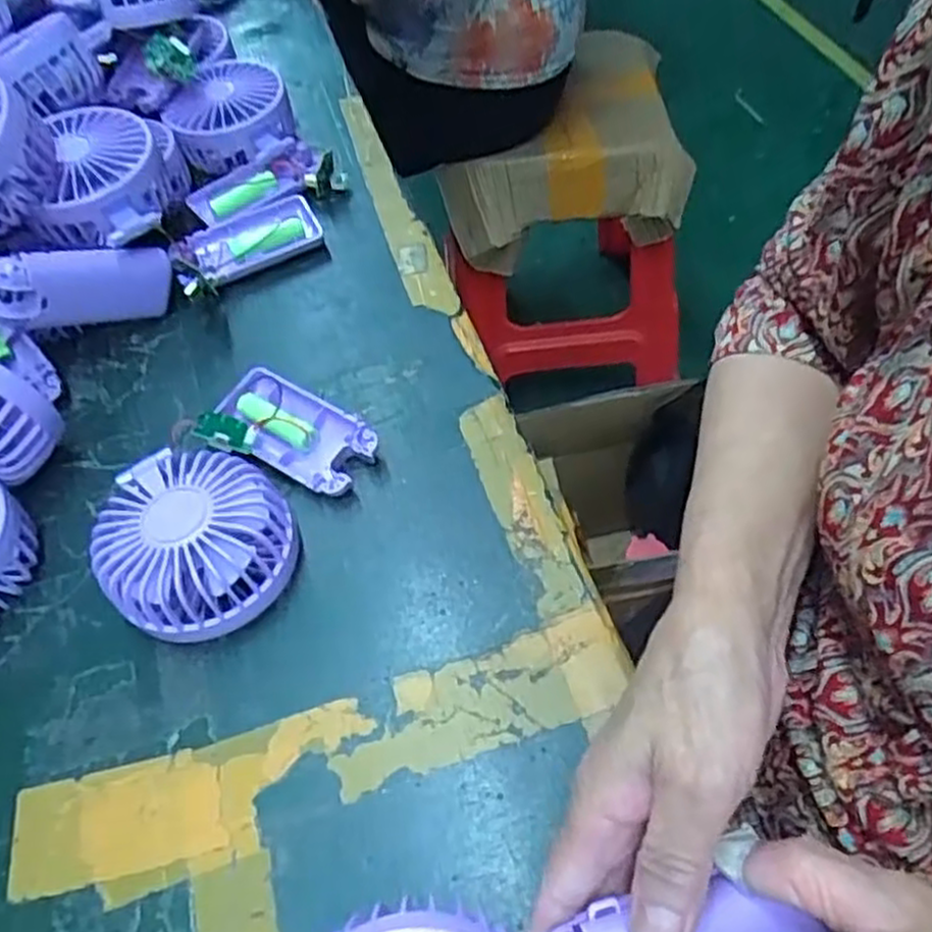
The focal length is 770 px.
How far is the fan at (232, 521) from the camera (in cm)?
38.3
